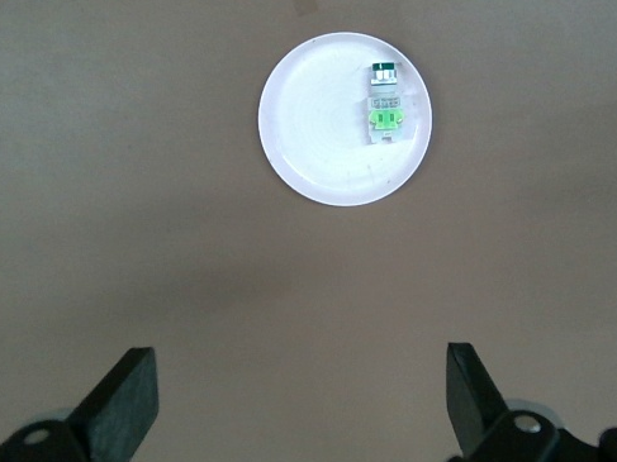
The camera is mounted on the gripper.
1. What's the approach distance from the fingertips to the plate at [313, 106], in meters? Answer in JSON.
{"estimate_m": 0.384}
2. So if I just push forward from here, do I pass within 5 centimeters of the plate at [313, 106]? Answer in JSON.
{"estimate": false}
